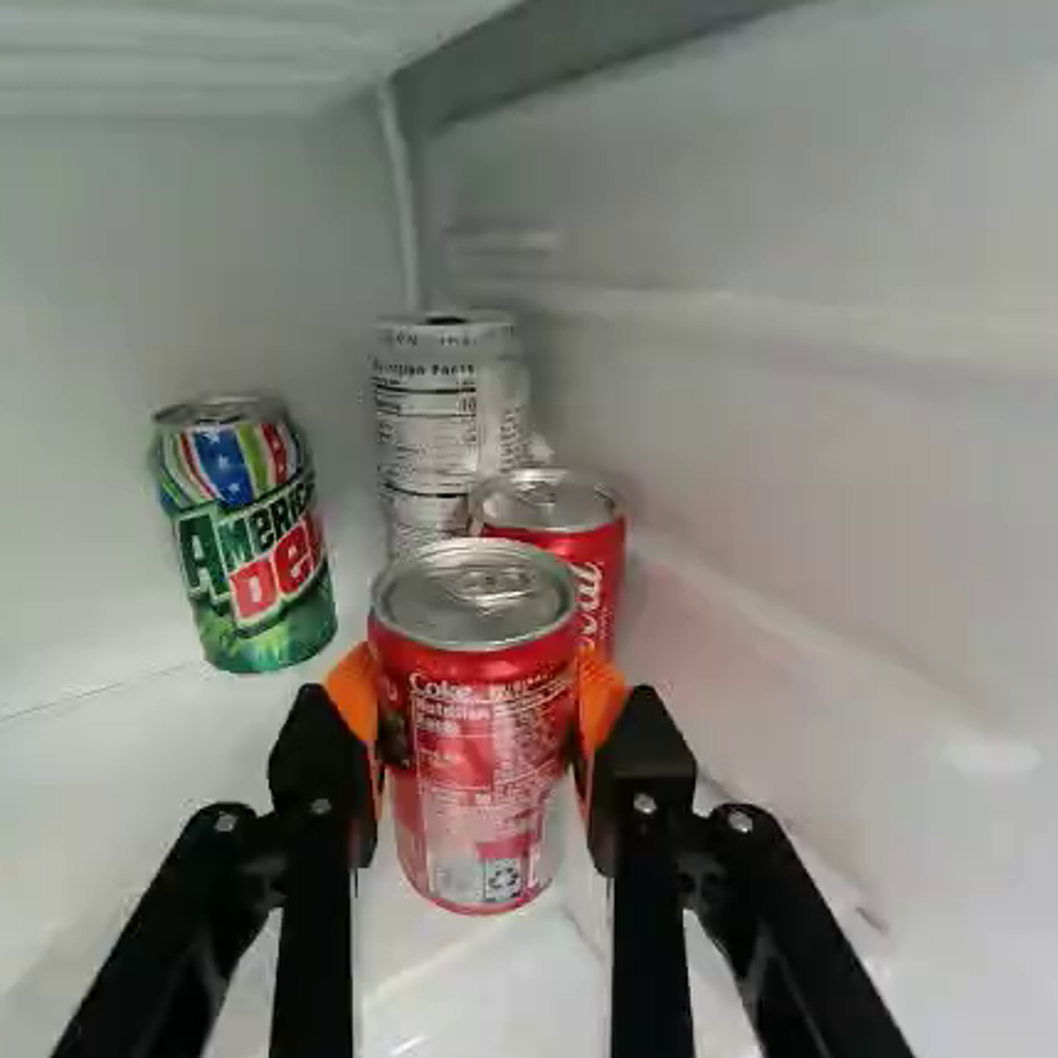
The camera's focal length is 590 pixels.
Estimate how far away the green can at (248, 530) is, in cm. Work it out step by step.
True size: about 5.9 cm
Edges: (178, 551), (316, 511)
Apparent size = sqrt((316 - 178)^2 + (551 - 511)^2) = 144 px
Distance = focal length * true size / apparent size = 590 * 5.9 / 144 = 24.2 cm
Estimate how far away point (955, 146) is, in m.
0.11
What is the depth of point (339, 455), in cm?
30.3
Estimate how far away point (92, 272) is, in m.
0.23
